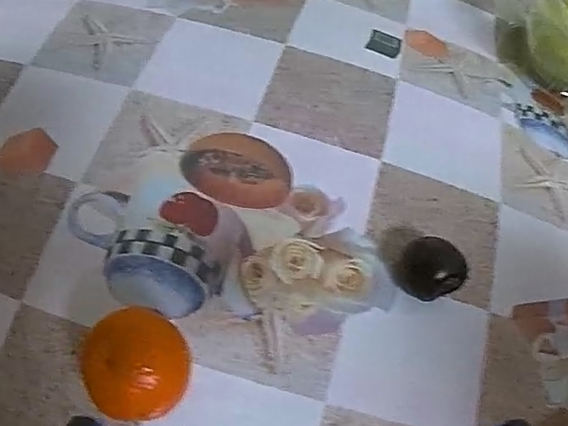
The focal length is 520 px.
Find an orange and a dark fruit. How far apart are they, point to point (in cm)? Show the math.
Orange: pixel (136, 358), depth ≈ 16.5 cm
Dark fruit: pixel (434, 269), depth ≈ 21.2 cm
Gap in the image plane ≈ 11.4 cm
Depth gap = 21.2 - 16.5 = 4.7 cm
Distance = √(gap in the image plane² + depth gap²) = √(11.4² + 4.7²) = 12.3 cm
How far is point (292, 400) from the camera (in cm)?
20.1
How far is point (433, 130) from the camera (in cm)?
26.9
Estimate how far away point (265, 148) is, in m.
0.247
